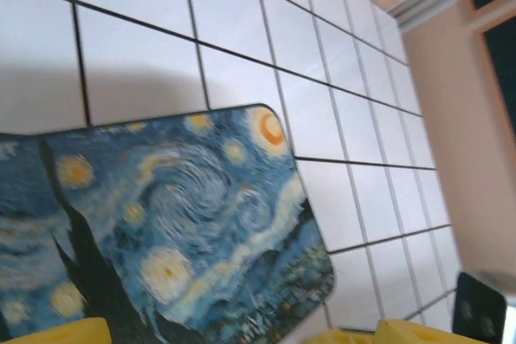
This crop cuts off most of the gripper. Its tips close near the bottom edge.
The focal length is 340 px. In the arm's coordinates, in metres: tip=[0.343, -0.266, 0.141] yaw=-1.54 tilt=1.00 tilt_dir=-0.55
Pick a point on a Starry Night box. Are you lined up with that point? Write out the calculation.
Starry Night box: at (168, 227)
Going straight down, the gripper lands at: (147, 331)
Gap right in the image: about 0.005 m
Gap up in the image: about 0.044 m
Image right, in the arm's axes = (cos(yaw), sin(yaw)) = (cos(-1.54), sin(-1.54)) = (0.031, -1.000)
Image up, in the arm's axes = (-sin(yaw), cos(yaw)) = (1.000, 0.031)
Move = gap right * image right + gap up * image up = 0.005 * (0.031, -1.000) + 0.044 * (1.000, 0.031) = (0.044, -0.004) m
New position = tip + move = (0.343, -0.266) + (0.044, -0.004) = (0.387, -0.270) m
Length of the move = sqrt(0.044^2 + (-0.004)^2) = 0.044 m
Lined up (within 0.02 m)? 0.044 >= 0.02, so no
